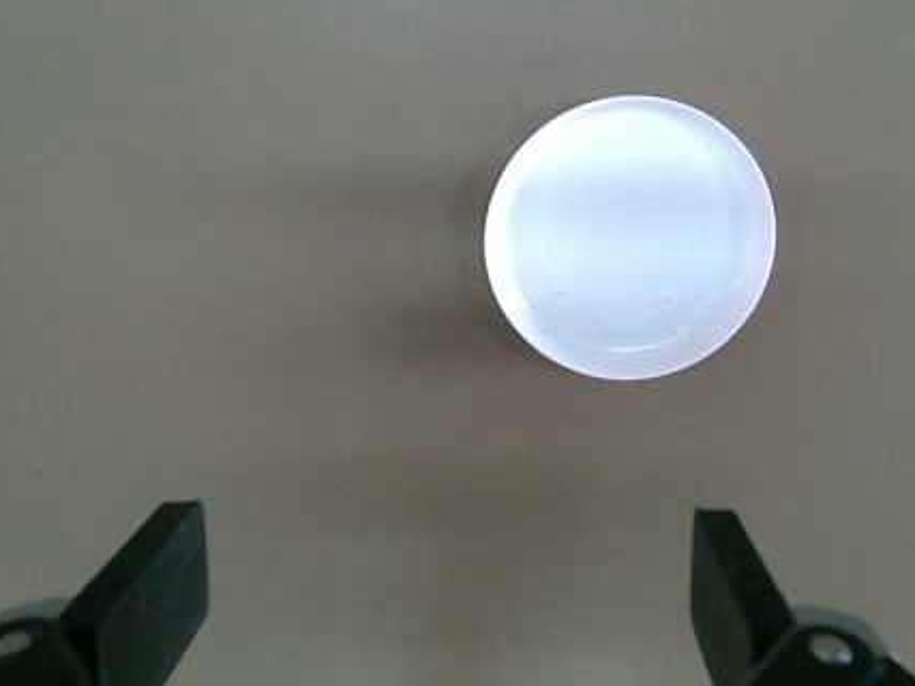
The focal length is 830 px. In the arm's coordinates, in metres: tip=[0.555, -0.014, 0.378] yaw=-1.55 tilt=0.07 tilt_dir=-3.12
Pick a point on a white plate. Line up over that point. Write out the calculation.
White plate: at (631, 221)
Going straight down, the gripper lands at: (487, 216)
Offset right in the picture ≈ 0.092 m
Offset up in the picture ≈ -0.007 m
Picture right, in the arm's axes = (cos(yaw), sin(yaw)) = (cos(-1.55), sin(-1.55)) = (0.021, -1.000)
Picture up, in the arm's axes = (-sin(yaw), cos(yaw)) = (1.000, 0.021)
Move = offset right · picture right + offset up · picture up = 0.092 · (0.021, -1.000) + (-0.007) · (1.000, 0.021) = (-0.005, -0.092) m
New position = tip + move = (0.555, -0.014) + (-0.005, -0.092) = (0.550, -0.106) m
Distance to move = √((-0.005)² + (-0.092)²) = 0.092 m
Already lined up (within 0.02 m)? 0.092 ≥ 0.02, so no
